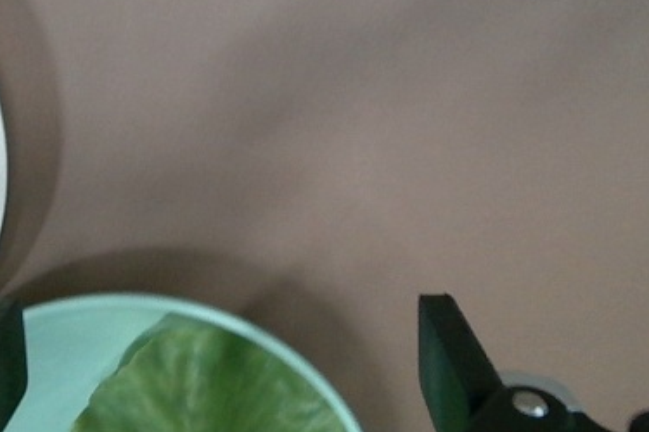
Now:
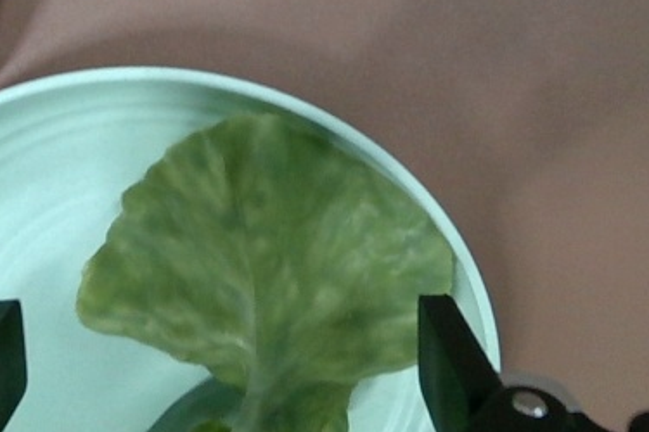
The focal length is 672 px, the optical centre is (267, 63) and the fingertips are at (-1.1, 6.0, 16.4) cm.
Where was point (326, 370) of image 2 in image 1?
out of view
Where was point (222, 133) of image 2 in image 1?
[173, 341]
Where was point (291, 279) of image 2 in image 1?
out of view
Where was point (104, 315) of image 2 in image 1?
out of view
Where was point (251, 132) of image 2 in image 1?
[195, 340]
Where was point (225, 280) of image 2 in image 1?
out of view
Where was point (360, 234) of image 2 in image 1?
[275, 407]
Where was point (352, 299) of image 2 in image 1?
out of view
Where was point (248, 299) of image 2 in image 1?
out of view
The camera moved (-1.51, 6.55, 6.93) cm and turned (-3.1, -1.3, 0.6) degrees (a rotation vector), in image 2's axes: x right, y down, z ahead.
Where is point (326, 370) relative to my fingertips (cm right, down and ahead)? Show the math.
In image 1: out of view, so can't triangulate
Estimated depth ≈ 17.0 cm
Right of the camera = (x - centre x) × depth / focal length = (326 - 267) × 17.0 / 672 = 1.5 cm
Down from the camera = (y - centre y) × depth / focal length = (370 - 63) × 17.0 / 672 = 7.8 cm
Offset = (right, down, depth) - fingertips = (1.5, 7.8, 17.0) - (-1.1, 6.0, 16.4) = (2.6, 1.8, 0.6) cm
Between the fingers? no
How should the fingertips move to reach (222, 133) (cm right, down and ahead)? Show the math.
In image 1: (173, 341)
Lens distortion: small
Corrected for the turn = (173, 341) rotated by (3.1, 1.3, -0.6) degrees = (193, 299)
Disparity in y = 299 - 133 = 166 px
Pixels from centre = 299 - 63 = 236 px
Depth = (focal length × move down - pixels from centre × move ahead) / disparity = (672 × 6.55 - 236 × 6.93) / 166 = (4401.6 - 1635.48) / 166 = 2766.12 / 166 = 16.7 cm
Right of the camera = (x - centre x) × depth / focal length = (222 - 267) × 16.7 / 672 = -1.1 cm
Down from the camera = (y - centre y) × depth / focal length = (133 - 63) × 16.7 / 672 = 1.7 cm
Offset = (right, down, depth) - fingertips = (-1.1, 1.7, 16.7) - (-1.1, 6.0, 16.4) = (0.0, -4.3, 0.3) cm
Between the fingers? no
